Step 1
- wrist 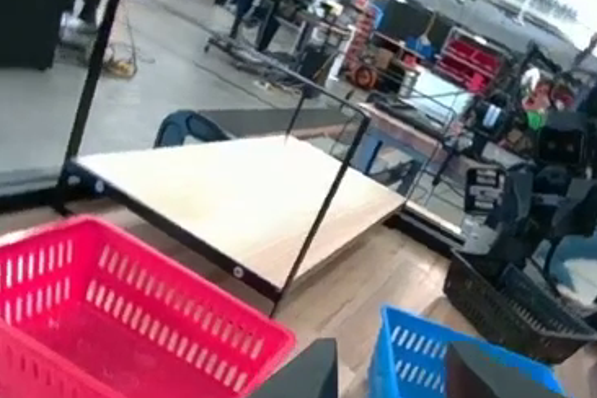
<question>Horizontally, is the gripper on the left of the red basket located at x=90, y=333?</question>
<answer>nope</answer>
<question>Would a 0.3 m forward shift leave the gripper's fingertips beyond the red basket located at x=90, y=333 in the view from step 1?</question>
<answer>yep</answer>
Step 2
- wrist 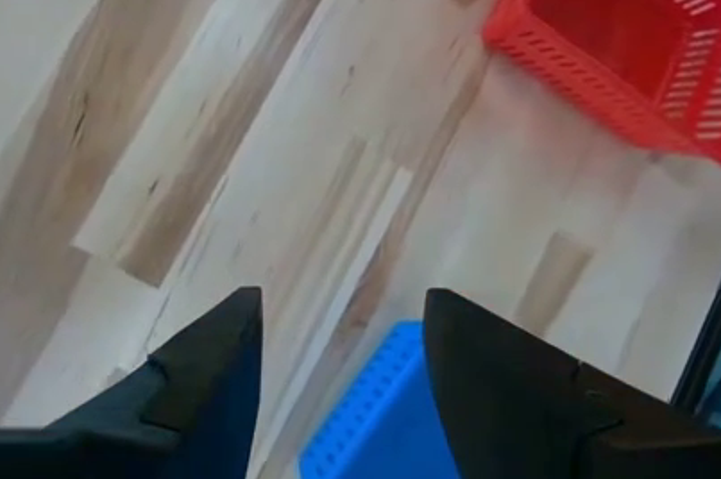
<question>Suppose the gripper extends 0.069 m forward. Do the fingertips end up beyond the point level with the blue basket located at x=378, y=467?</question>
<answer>nope</answer>
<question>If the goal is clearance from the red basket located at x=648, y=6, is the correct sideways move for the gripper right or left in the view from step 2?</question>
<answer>left</answer>
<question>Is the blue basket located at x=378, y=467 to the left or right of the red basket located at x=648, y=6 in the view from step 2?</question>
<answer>left</answer>
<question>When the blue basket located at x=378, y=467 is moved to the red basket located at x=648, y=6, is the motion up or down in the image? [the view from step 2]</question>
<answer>up</answer>
